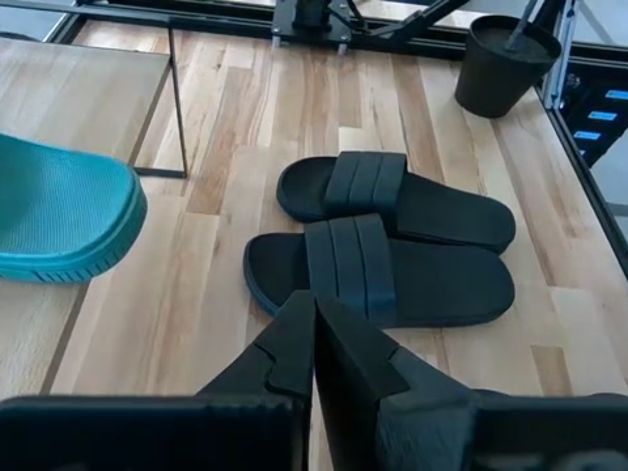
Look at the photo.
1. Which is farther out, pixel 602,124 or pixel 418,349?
Pixel 602,124.
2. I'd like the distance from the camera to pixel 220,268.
408 millimetres.
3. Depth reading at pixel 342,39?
662 millimetres.
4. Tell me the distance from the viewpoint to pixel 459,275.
414 millimetres.
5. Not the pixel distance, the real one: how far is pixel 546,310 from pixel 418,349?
149 millimetres.
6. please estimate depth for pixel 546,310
440 millimetres.
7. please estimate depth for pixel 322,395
90 millimetres.
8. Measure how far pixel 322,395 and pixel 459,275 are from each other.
352 millimetres.
